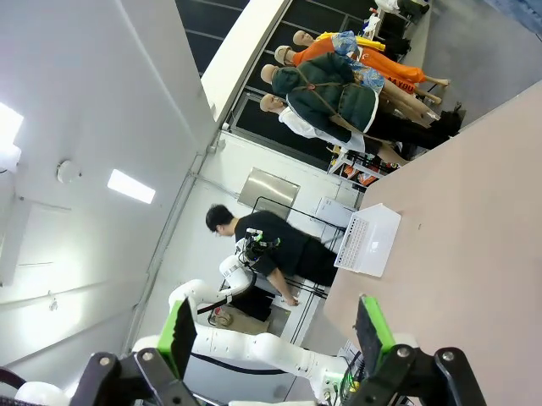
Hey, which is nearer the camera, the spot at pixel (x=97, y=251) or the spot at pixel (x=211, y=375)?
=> The spot at pixel (x=97, y=251).
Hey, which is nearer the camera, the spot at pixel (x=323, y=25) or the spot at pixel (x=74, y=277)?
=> The spot at pixel (x=74, y=277).
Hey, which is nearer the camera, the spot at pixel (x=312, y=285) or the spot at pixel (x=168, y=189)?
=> The spot at pixel (x=168, y=189).
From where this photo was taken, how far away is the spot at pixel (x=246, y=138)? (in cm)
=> Approximately 444 centimeters.
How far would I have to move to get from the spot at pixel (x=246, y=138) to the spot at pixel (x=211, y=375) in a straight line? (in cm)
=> I get 348 centimeters.
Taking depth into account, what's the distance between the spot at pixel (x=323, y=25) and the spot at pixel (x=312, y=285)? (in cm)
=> Roughly 422 centimeters in a straight line.
